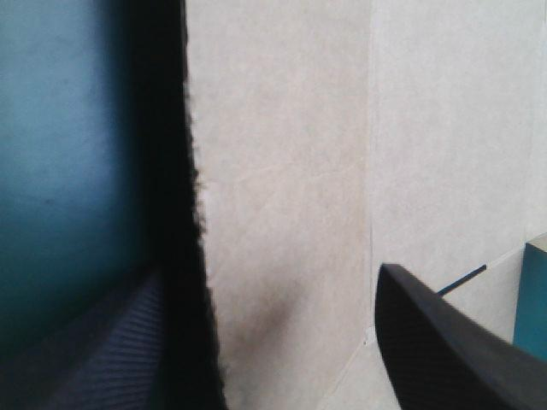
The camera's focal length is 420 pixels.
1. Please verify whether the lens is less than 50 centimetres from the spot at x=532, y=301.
yes
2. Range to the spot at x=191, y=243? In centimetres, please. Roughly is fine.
13 centimetres
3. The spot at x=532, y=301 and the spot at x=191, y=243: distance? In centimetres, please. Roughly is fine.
28 centimetres
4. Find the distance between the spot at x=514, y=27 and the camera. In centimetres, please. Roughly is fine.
25 centimetres
